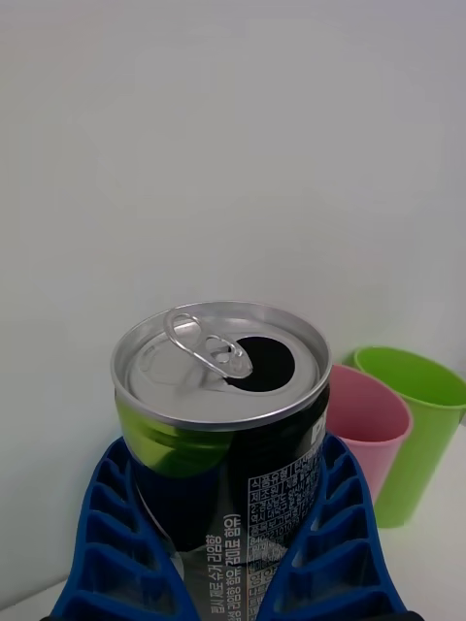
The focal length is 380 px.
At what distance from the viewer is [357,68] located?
1.270ft

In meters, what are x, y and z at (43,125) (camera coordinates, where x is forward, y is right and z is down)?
(0.252, -0.126, -0.125)

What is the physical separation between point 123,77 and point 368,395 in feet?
1.455

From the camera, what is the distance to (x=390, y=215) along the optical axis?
0.507m

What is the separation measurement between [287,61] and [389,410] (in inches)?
15.61

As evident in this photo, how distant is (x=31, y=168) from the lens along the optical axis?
0.257 meters

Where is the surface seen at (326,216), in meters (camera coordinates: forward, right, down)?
(0.438, 0.109, -0.110)

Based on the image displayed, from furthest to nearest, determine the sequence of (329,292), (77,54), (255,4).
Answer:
(329,292) > (255,4) > (77,54)

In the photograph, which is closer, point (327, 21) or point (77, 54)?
point (77, 54)

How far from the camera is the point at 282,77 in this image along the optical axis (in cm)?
34.2

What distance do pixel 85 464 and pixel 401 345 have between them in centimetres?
54.6

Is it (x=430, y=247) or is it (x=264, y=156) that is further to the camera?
(x=430, y=247)

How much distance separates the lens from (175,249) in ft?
1.123

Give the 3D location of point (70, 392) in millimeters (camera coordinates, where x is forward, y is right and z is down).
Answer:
(336, -143, 71)

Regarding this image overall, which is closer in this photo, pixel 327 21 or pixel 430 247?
pixel 327 21

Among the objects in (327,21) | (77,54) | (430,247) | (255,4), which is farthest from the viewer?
(430,247)

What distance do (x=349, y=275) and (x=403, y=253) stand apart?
0.117 meters

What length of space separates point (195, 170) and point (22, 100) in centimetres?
13.4

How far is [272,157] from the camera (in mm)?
367

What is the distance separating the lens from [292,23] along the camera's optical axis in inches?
12.96

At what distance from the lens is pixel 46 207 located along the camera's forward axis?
0.271 metres

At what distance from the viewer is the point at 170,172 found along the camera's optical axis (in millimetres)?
314

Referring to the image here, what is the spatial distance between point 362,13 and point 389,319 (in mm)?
410
